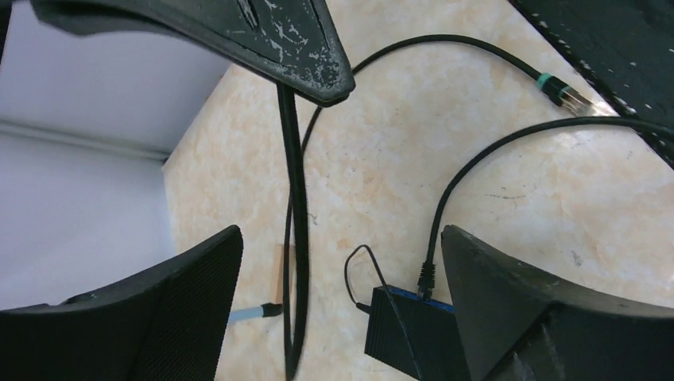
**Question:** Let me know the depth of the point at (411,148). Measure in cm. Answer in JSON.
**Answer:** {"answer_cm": 35.6}

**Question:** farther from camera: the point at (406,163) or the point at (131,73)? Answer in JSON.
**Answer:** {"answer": "point at (131,73)"}

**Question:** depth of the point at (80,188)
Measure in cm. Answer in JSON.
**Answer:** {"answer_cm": 69.3}

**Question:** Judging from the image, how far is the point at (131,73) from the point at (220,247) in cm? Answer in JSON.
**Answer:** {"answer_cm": 70.1}

